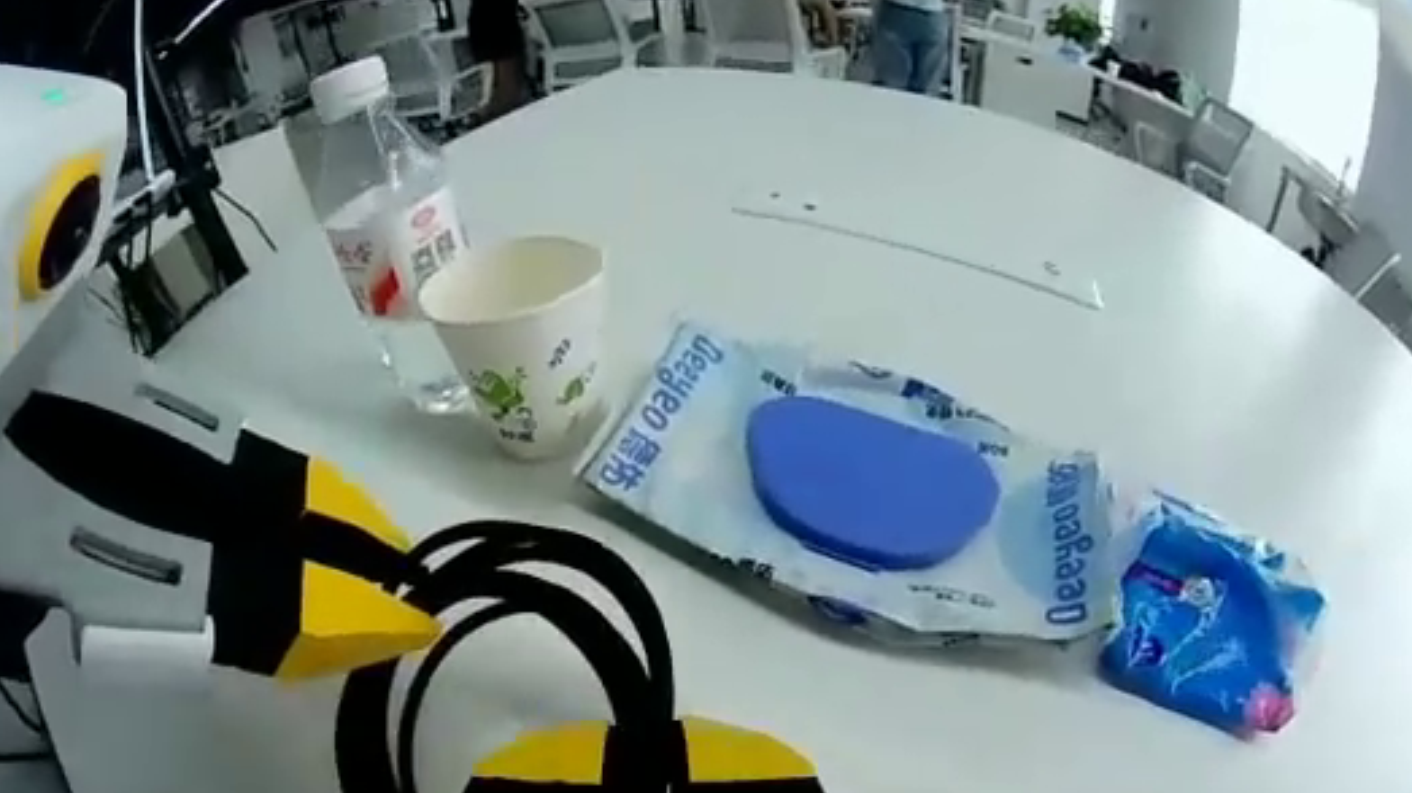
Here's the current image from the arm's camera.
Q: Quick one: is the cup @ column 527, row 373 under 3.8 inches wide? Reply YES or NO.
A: YES
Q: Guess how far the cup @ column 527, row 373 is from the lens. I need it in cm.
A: 21.1 centimetres
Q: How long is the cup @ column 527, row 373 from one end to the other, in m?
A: 0.094 metres
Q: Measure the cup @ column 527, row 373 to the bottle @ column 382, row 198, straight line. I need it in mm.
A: 96 millimetres
